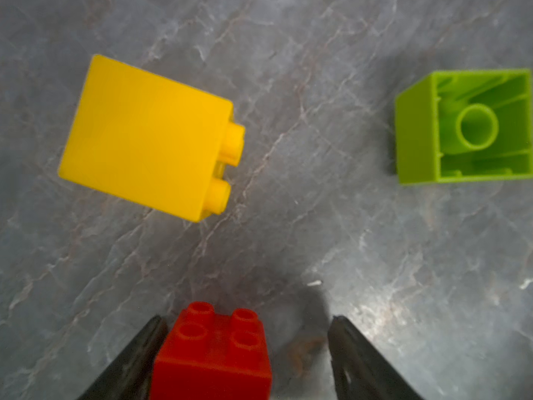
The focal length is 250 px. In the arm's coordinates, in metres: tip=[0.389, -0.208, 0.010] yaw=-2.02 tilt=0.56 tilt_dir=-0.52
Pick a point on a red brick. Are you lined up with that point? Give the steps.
Red brick: at (210, 363)
Where the gripper would land: (248, 339)
Offset right in the picture ≈ -0.011 m
Offset up in the picture ≈ 0.007 m (measured in the arm's xy plane; from this camera angle, the point appears below the landing spot)
Picture right, in the arm's axes = (cos(yaw), sin(yaw)) = (cos(-2.02), sin(-2.02)) = (-0.434, -0.901)
Picture up, in the arm's axes = (-sin(yaw), cos(yaw)) = (0.901, -0.434)
Move = offset right * picture right + offset up * picture up = -0.011 * (-0.434, -0.901) + 0.007 * (0.901, -0.434) = (0.011, 0.007) m
New position = tip + move = (0.389, -0.208) + (0.011, 0.007) = (0.400, -0.201) m
Distance to move = sqrt(0.011^2 + 0.007^2) = 0.013 m
Lined up (within 0.02 m)? 0.013 < 0.02, so yes
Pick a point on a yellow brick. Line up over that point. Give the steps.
Yellow brick: at (148, 137)
Where the gripper would land: (248, 339)
Offset right in the picture ≈ -0.027 m
Offset up in the picture ≈ 0.063 m
Picture right, in the arm's axes = (cos(yaw), sin(yaw)) = (cos(-2.02), sin(-2.02)) = (-0.434, -0.901)
Picture up, in the arm's axes = (-sin(yaw), cos(yaw)) = (0.901, -0.434)
Move = offset right * picture right + offset up * picture up = -0.027 * (-0.434, -0.901) + 0.063 * (0.901, -0.434) = (0.068, -0.003) m
New position = tip + move = (0.389, -0.208) + (0.068, -0.003) = (0.457, -0.211) m
Distance to move = sqrt(0.068^2 + (-0.003)^2) = 0.068 m
Already lined up (within 0.02 m)? 0.068 >= 0.02, so no
